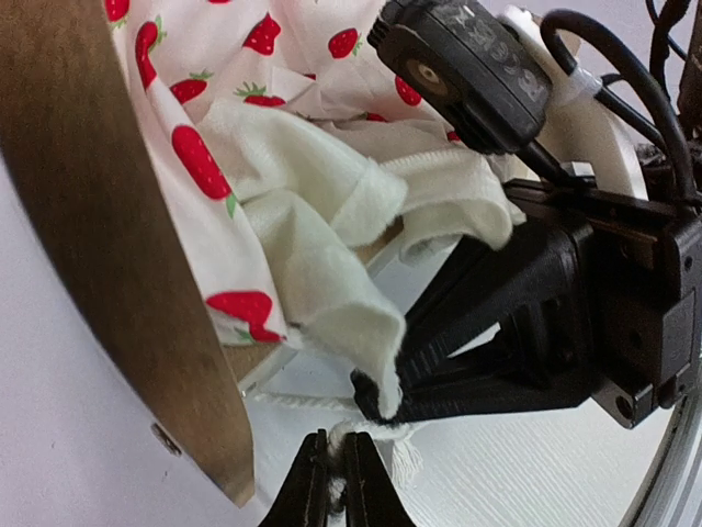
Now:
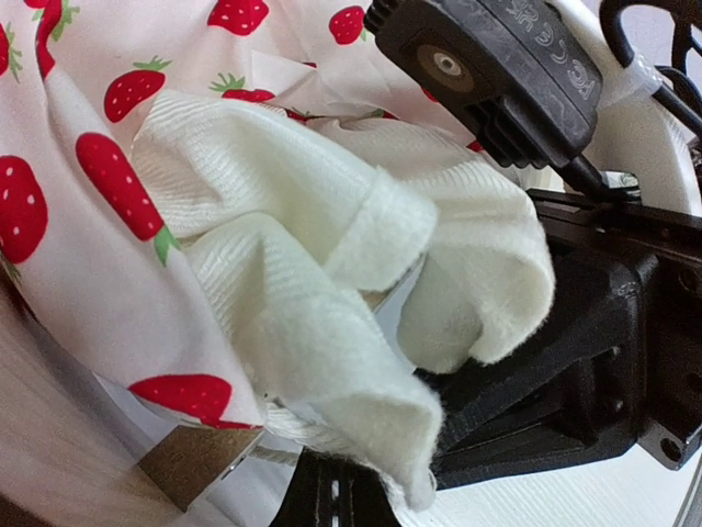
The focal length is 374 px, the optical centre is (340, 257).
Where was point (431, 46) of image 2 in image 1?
[415, 60]
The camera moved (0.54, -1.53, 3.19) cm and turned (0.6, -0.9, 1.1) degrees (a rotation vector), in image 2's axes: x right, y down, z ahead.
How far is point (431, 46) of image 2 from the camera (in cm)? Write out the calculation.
Match in image 1: (415, 60)
Lens distortion: too large to triangulate
Estimated depth ≈ 6.5 cm
